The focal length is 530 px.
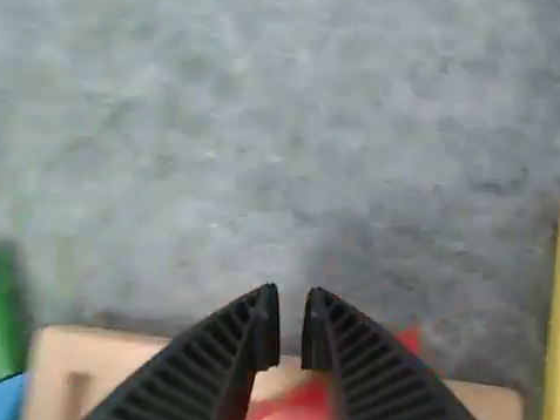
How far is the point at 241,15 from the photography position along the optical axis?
148 millimetres

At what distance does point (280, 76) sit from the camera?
0.470 ft

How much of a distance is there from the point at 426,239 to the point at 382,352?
3.9cm

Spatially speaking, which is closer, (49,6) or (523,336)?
(523,336)

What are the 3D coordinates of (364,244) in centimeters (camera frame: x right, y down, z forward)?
(2.1, 0.9, 13.3)

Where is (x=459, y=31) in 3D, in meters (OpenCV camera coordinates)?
(0.046, -0.046, 0.134)

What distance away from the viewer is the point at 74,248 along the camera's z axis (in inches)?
5.96

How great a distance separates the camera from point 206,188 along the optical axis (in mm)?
144

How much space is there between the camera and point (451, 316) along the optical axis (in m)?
0.126

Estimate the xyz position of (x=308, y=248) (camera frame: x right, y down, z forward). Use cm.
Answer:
(0.7, 1.0, 13.6)

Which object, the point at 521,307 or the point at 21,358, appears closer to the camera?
the point at 521,307

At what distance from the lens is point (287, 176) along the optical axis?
13.9 centimetres

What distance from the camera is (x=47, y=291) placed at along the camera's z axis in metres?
0.152

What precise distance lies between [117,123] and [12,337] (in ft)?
0.210

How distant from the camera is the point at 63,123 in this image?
0.512 ft

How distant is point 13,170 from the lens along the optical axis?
158mm

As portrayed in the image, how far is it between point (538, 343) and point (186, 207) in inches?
3.74

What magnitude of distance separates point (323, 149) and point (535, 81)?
0.182 feet

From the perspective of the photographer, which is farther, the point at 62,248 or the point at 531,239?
the point at 62,248

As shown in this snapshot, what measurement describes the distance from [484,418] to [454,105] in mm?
75

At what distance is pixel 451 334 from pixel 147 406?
0.241 ft
